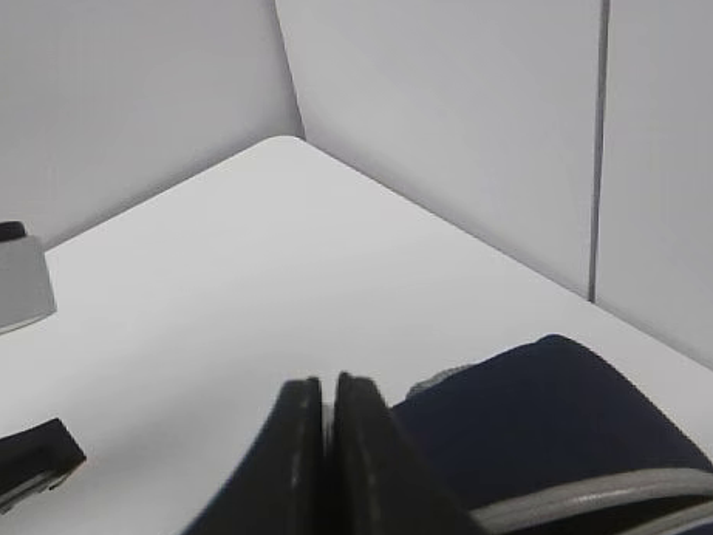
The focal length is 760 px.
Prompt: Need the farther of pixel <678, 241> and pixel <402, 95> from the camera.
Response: pixel <402, 95>

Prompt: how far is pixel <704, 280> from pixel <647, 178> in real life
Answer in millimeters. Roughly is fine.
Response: 68

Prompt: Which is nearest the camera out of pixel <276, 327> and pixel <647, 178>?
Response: pixel <647, 178>

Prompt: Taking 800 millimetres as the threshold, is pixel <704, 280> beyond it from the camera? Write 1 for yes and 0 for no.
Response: 0

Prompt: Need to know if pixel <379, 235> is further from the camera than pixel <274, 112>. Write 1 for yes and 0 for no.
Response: 0

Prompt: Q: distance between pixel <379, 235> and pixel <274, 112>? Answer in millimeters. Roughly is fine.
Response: 252

